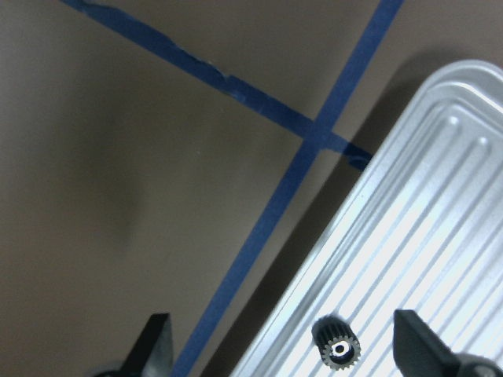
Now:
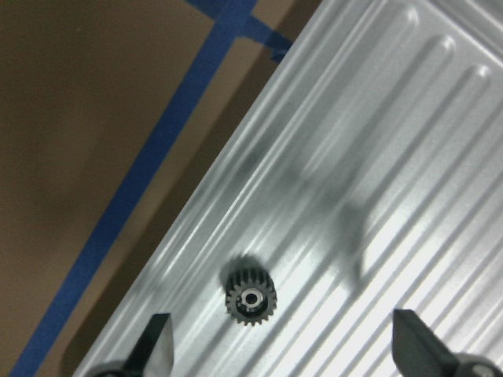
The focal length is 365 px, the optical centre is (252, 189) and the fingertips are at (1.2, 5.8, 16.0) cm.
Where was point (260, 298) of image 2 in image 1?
[347, 348]
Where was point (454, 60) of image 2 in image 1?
[491, 155]
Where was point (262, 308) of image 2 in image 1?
[349, 356]
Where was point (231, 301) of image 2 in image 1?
[326, 353]
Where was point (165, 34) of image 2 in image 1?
[264, 151]
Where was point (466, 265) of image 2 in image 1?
out of view
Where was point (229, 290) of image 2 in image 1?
[324, 345]
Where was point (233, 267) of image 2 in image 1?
[321, 323]
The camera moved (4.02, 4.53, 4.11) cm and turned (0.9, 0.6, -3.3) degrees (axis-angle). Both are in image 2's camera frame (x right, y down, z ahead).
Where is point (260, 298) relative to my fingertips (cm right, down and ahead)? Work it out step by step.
Same point in image 1: (347, 348)
Lens distortion: small
Without the rotation = (347, 348) rotated by (-0.9, -0.6, 3.3) degrees = (334, 360)
Parallax in x = 334 - 260 = 74 px
Pixels from centre = 334 - 252 = 82 px
Depth = (focal length * move right - pixels from centre * move ahead) / parallax = (365 * 4.02 - 82 * 4.11) / 74 = (1467.3 - 337.02) / 74 = 1130.28 / 74 = 15.3 cm
Right of the camera = (x - centre x) * depth / focal length = (260 - 252) * 15.3 / 365 = 0.3 cm
Down from the camera = (y - centre y) * depth / focal length = (298 - 189) * 15.3 / 365 = 4.6 cm
From the fingertips = (right, down, depth) - fingertips = (0.3, 4.6, 15.3) - (1.2, 5.8, 16.0) = (-0.9, -1.2, -0.7) cm
Between the fingers? maybe
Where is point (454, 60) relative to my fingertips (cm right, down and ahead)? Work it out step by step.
Same point in image 1: (491, 155)
Lens distortion: small
Without the rotation = (491, 155) rotated by (-0.9, -0.6, 3.3) degrees = (487, 175)
Parallax in y = 175 - 60 = 115 px
Pixels from centre = 175 - 189 = -14 px
Depth = (focal length * move down - pixels from centre * move ahead) / parallax = (365 * 4.53 - (-14) * 4.11) / 115 = (1653.45 - (-57.54)) / 115 = 1710.99 / 115 = 14.9 cm
Right of the camera = (x - centre x) * depth / focal length = (454 - 252) * 14.9 / 365 = 8.2 cm
Down from the camera = (y - centre y) * depth / focal length = (60 - 189) * 14.9 / 365 = -5.3 cm
From the fingertips = (right, down, depth) - fingertips = (8.2, -5.3, 14.9) - (1.2, 5.8, 16.0) = (7.0, -11.1, -1.1) cm
Between the fingers? no
